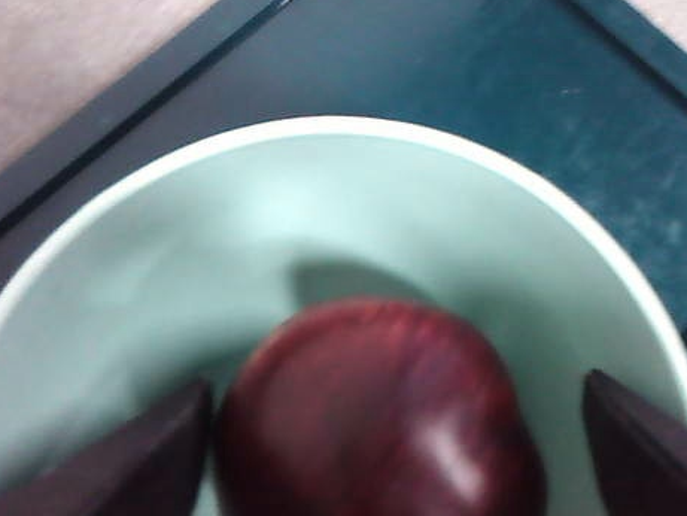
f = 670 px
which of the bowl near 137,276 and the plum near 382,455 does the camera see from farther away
The bowl is more distant.
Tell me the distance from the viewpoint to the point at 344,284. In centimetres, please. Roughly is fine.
17 cm, roughly.
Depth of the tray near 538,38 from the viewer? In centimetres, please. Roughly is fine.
It's roughly 19 cm from the lens.
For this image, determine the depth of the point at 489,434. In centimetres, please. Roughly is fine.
Approximately 11 cm.
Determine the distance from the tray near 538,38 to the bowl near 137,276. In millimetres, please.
Straight line: 131 mm.
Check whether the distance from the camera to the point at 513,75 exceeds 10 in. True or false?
False
